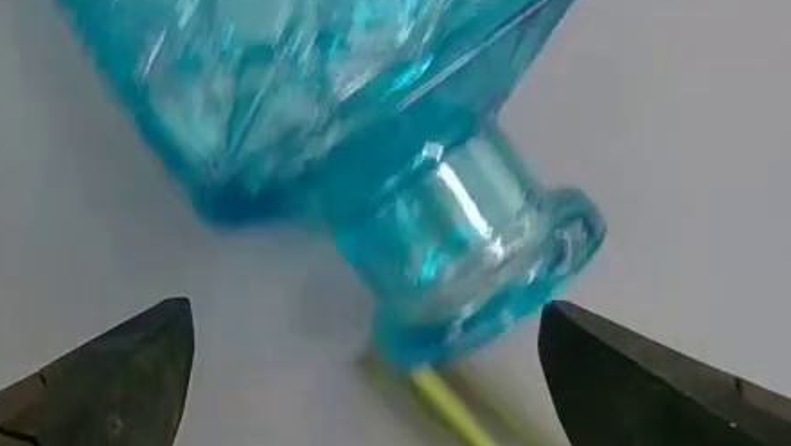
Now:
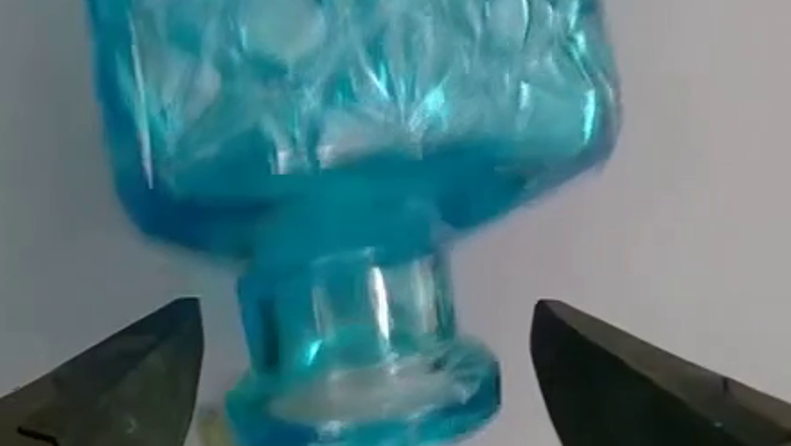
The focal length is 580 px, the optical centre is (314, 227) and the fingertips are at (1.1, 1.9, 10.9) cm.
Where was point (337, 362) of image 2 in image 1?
[449, 257]
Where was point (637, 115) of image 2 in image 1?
out of view
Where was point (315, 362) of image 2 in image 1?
[432, 265]
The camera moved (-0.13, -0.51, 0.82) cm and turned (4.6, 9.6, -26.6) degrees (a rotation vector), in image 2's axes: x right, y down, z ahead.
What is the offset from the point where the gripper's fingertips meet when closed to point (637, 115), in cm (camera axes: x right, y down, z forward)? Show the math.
In image 1: out of view, so can't triangulate
Estimated depth ≈ 17.4 cm
Right of the camera = (x − centre x) × depth / focal length = (637 − 314) × 17.4 / 580 = 9.7 cm
Down from the camera = (y − centre y) × depth / focal length = (115 − 227) × 17.4 / 580 = -3.4 cm
From the fingertips = (right, down, depth) − fingertips = (9.7, -3.4, 17.4) − (1.1, 1.9, 10.9) = (8.6, -5.3, 6.5) cm
Between the fingers? no
